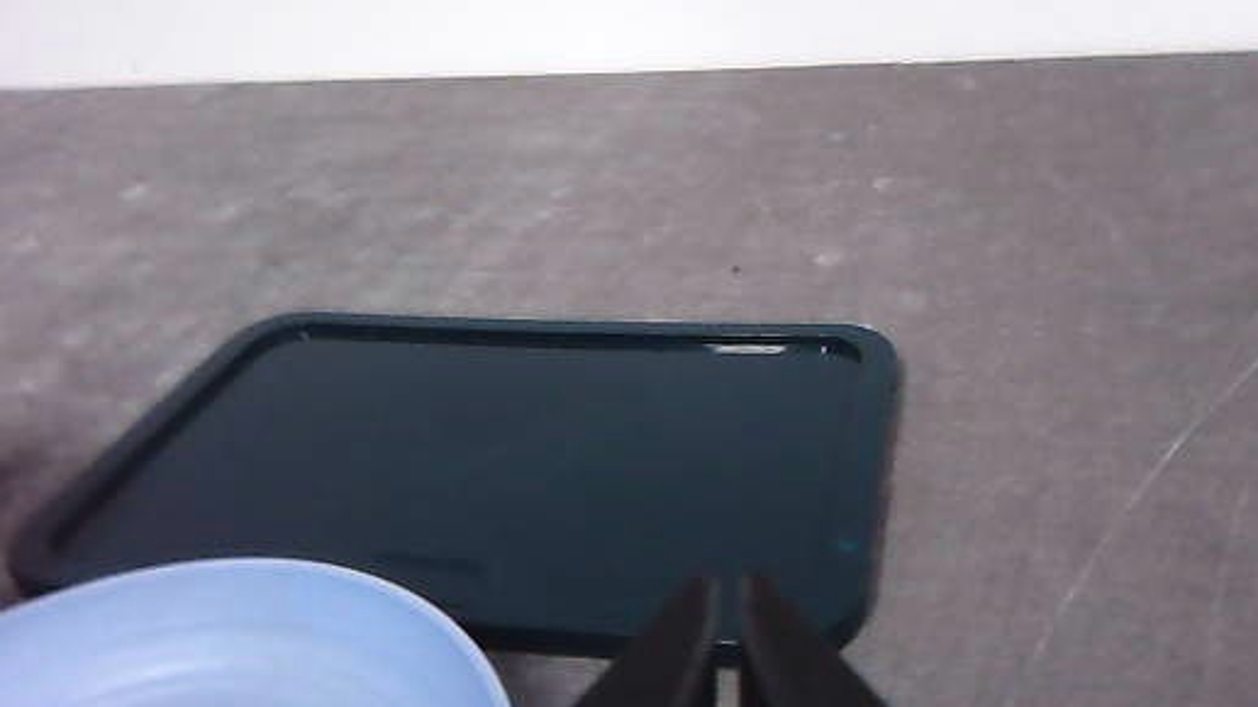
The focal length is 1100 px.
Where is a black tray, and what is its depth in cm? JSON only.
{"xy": [525, 471], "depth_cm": 36.2}
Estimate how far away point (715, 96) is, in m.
0.700
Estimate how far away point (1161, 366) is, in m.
0.390
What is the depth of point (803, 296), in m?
0.457
